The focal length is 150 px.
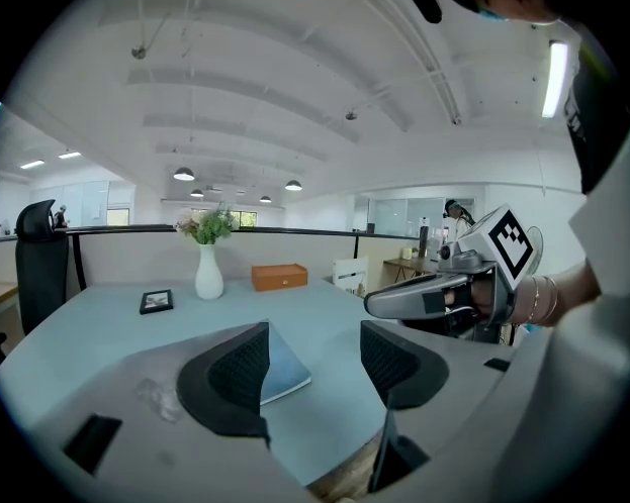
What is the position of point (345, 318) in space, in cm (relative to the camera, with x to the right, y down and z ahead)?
(9.7, 21.7, 46.6)

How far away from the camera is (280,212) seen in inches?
233.76

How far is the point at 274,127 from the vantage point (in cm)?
320.5

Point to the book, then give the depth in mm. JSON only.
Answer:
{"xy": [284, 374], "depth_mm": 238}

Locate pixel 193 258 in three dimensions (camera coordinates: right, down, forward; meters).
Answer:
(-0.574, 0.032, 0.614)

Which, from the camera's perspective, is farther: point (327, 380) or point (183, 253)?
point (183, 253)

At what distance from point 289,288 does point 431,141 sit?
3.953 m

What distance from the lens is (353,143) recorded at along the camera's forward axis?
3832mm

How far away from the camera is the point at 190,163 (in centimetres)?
346.8

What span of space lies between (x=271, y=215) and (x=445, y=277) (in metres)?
6.255

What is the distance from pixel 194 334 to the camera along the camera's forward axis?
300 mm

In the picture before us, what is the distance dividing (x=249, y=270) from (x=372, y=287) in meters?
1.259

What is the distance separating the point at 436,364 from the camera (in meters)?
0.037

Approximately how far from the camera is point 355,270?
3.484 ft

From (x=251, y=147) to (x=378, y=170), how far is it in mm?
3696

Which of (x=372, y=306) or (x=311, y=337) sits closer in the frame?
(x=372, y=306)

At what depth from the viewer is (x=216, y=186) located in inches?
192.75

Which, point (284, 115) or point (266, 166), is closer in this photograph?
point (284, 115)
